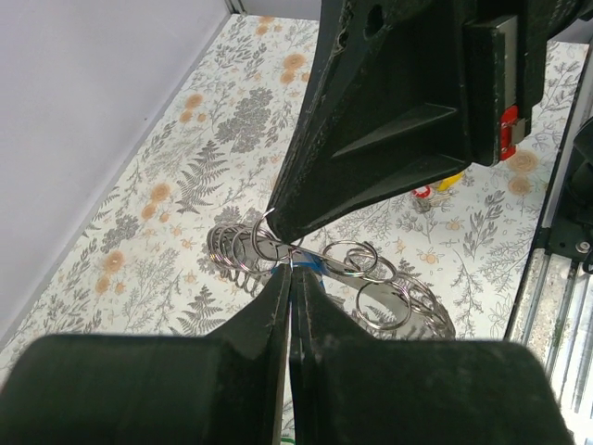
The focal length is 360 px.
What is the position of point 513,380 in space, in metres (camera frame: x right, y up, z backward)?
(0.019, -0.013, -0.031)

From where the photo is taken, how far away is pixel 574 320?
1.349 ft

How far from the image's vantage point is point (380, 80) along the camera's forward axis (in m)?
0.124

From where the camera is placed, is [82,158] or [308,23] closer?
[82,158]

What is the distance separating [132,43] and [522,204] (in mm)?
728

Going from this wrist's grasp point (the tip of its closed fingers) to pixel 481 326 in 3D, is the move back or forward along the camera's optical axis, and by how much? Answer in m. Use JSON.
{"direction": "forward", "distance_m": 0.285}

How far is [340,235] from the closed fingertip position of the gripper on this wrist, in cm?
38.9

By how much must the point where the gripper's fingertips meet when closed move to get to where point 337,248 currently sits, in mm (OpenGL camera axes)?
(61, -13, -378)

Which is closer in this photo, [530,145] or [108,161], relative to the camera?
[530,145]

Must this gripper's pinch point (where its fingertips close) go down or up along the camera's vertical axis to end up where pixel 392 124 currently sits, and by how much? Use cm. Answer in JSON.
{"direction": "up", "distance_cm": 5.6}

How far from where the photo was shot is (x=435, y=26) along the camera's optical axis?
11.5 centimetres

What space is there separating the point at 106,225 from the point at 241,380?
717mm

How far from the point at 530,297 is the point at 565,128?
0.261 meters

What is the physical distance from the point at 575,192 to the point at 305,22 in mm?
598

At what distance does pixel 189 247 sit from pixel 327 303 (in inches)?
20.95

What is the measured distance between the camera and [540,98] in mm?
125

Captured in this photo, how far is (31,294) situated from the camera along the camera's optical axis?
0.648 m

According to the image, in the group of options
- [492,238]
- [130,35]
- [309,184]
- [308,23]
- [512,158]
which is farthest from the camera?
[308,23]

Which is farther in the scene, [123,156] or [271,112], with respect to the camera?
[123,156]

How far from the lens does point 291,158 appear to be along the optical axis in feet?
0.442

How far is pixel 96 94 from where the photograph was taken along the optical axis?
65.4cm

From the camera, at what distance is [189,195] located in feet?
2.108

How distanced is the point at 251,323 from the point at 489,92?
105 millimetres

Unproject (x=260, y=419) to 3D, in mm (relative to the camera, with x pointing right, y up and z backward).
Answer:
(-6, -31, -57)

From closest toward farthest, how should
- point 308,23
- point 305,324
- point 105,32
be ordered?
point 305,324, point 105,32, point 308,23

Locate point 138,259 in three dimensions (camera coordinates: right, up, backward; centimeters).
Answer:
(-27.4, -5.4, -61.5)

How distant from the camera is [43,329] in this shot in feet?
1.995
